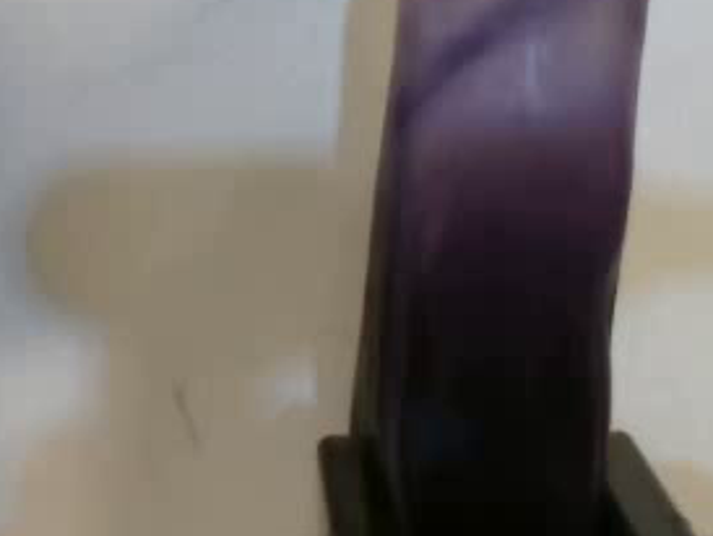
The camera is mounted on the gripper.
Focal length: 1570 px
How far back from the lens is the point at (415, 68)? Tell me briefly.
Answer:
The camera is separated from the point at (415, 68) by 0.164 metres.
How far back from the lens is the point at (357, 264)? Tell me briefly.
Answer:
The camera is separated from the point at (357, 264) by 0.244 metres.
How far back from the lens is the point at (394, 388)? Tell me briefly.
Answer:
The camera is separated from the point at (394, 388) by 0.167 metres.
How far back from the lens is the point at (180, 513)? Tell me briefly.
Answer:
The camera is separated from the point at (180, 513) by 0.250 metres.
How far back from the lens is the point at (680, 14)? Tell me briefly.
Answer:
The camera is separated from the point at (680, 14) by 0.239 metres.
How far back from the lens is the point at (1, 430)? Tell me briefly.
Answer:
The camera is separated from the point at (1, 430) by 0.248 metres.
